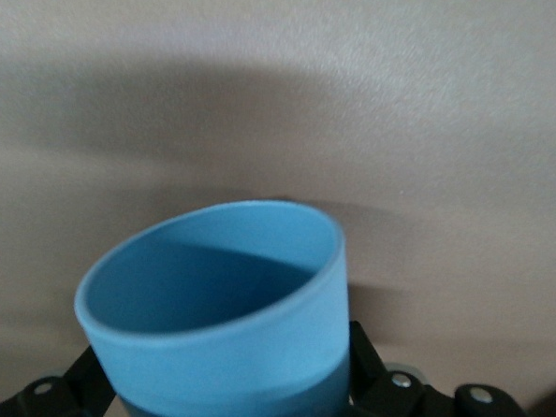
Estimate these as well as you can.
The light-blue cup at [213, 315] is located 0.9 inches from the end effector's fingertips.
